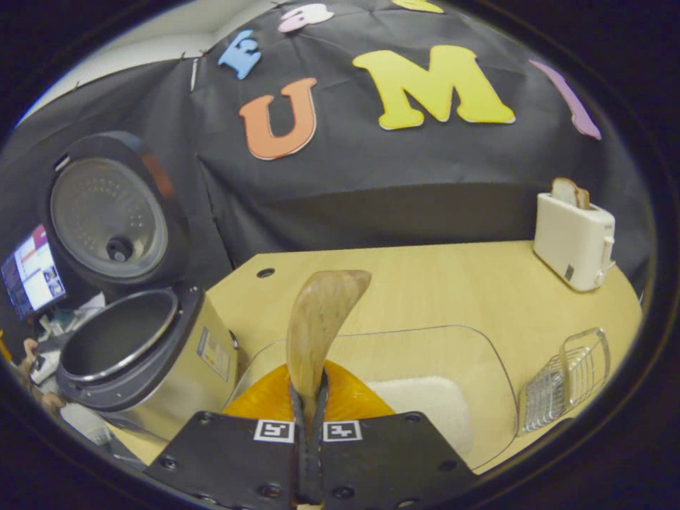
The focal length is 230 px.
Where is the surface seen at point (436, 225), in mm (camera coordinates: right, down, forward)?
(267, -95, 597)

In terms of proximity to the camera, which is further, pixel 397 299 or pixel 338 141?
pixel 338 141

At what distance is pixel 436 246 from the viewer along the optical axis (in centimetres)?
58.7

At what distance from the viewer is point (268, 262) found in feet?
2.208

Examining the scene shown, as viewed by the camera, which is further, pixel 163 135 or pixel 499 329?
pixel 163 135

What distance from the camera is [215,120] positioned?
71.8 cm

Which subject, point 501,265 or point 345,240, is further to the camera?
point 345,240

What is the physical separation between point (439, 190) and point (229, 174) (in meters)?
0.758

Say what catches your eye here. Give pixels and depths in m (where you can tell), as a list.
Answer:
- wire holder (564, 379)
- table (423, 283): 0.436 m
- toaster (573, 237)
- clear tray (479, 361)
- spoon (318, 327)
- cooker (139, 368)

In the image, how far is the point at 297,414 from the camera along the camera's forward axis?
0.072 meters

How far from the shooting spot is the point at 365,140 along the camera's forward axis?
56.2cm

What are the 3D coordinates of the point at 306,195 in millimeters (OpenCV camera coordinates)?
(-101, -215, 713)

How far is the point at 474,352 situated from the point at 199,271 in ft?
3.455

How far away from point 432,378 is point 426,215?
1.574ft

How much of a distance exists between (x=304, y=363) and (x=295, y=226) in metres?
0.729

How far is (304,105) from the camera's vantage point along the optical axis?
582 mm

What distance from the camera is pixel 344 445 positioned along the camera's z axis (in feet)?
0.165

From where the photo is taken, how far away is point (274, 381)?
0.099 m
